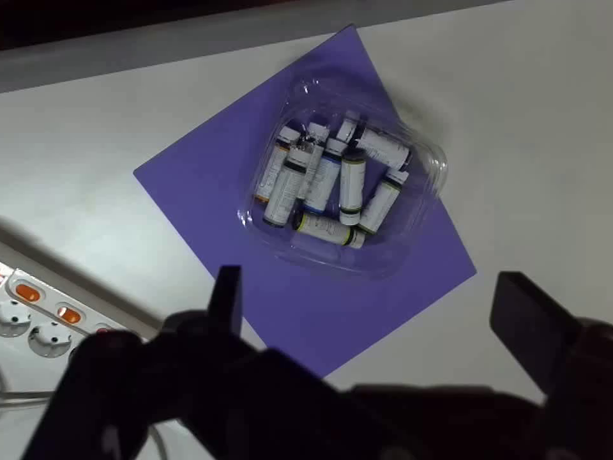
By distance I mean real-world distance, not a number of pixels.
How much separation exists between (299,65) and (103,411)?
399 mm

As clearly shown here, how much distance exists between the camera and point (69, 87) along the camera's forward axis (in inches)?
15.87

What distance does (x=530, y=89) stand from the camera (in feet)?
1.639

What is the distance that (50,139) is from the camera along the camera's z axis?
41.3 centimetres

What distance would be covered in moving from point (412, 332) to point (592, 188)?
0.876 ft

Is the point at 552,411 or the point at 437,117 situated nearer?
the point at 552,411

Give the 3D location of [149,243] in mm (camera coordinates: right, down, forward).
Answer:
(-159, 14, 467)

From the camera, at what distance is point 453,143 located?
50.0 centimetres

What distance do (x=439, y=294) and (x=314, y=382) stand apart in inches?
20.04

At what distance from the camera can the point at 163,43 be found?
1.355 feet

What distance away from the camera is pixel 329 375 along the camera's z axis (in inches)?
22.61

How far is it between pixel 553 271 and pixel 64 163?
22.20 inches

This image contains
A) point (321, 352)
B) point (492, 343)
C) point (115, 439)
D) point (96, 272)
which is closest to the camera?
point (115, 439)

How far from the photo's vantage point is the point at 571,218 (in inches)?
22.46

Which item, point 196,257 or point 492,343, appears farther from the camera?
point 492,343

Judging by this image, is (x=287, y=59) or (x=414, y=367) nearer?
(x=287, y=59)

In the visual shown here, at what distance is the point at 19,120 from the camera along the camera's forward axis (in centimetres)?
40.2

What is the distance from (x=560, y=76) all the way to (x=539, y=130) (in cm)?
5.6

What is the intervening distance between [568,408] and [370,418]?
3.6 centimetres

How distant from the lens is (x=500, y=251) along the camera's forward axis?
56.4 cm

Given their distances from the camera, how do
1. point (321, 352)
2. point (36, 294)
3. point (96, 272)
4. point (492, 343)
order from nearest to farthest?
point (36, 294)
point (96, 272)
point (321, 352)
point (492, 343)

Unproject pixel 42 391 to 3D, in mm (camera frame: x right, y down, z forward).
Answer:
(-286, 175, 493)

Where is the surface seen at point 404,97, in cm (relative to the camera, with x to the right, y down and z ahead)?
(9.6, -13.1, 46.9)
